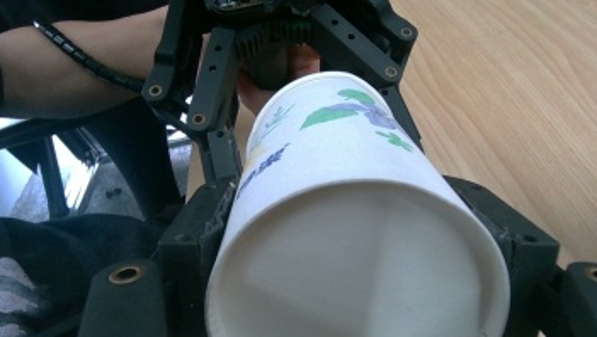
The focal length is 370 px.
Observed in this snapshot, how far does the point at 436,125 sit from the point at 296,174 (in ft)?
0.807

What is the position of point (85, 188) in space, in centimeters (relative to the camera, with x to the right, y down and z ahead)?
(-73.4, 6.9, 128.5)

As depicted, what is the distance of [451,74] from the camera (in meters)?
0.328

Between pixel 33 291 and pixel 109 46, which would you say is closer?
pixel 33 291

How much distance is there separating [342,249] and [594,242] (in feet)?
0.674

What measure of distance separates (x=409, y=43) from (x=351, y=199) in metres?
0.119

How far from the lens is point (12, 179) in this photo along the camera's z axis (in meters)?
1.336

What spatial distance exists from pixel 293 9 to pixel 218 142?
6.7 cm

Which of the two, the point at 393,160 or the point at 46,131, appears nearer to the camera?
the point at 393,160

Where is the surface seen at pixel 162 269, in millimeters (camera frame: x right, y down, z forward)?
(-27, 20, 74)

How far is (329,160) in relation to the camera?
7.0 centimetres

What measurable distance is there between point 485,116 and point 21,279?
38.7cm

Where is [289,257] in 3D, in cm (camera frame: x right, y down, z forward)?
(-0.2, 1.7, 7.0)

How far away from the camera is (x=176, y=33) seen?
0.154m

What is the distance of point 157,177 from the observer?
1.716ft

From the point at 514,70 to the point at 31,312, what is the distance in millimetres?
435

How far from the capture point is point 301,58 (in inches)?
7.95

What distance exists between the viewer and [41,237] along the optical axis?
0.330 meters

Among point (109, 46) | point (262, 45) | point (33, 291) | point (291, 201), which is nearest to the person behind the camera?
point (291, 201)

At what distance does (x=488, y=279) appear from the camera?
2.77 inches

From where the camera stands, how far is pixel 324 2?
0.165m

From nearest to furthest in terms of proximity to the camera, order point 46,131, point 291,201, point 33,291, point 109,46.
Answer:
point 291,201
point 33,291
point 109,46
point 46,131
